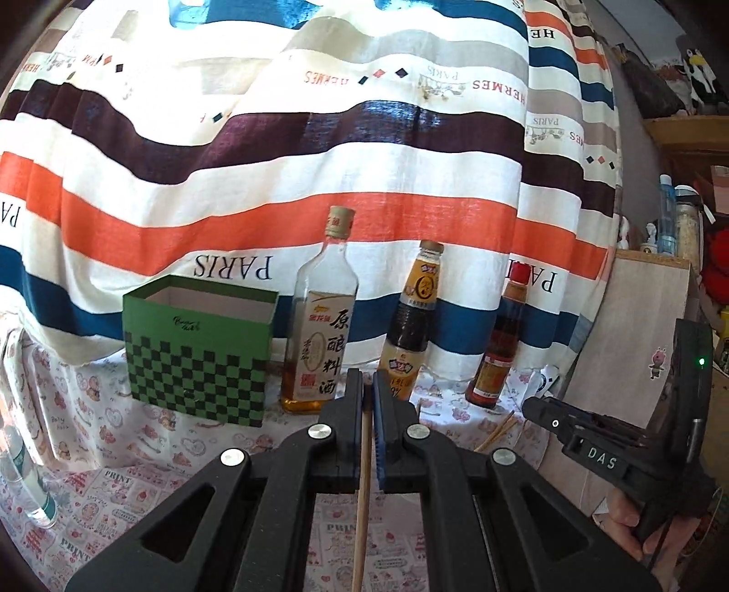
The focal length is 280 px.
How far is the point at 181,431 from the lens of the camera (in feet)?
0.92

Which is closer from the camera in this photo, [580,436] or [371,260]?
[580,436]

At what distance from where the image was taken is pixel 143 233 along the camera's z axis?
0.924ft

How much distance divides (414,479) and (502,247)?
33.5 cm

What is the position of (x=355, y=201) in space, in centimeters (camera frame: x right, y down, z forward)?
(-0.9, -12.8, 33.1)

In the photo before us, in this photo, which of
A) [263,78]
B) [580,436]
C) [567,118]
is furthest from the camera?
[567,118]

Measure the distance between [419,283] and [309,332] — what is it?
0.15 meters

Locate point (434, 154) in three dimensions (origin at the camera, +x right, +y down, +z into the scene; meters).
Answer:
(0.098, -0.207, 0.337)

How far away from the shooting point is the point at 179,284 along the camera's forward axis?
0.34 meters

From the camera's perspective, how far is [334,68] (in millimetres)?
276

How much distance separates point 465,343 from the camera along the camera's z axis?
0.36 meters

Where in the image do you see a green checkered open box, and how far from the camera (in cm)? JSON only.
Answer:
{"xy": [200, 349], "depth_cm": 24.7}

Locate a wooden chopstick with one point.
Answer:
(362,500)

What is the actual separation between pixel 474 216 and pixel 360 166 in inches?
6.19

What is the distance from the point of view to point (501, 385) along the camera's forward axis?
432 millimetres

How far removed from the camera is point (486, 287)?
0.34 meters

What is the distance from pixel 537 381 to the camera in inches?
17.80

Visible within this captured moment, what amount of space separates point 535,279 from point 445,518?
0.46m

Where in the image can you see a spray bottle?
(22, 478)

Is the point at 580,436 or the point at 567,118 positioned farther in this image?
the point at 567,118
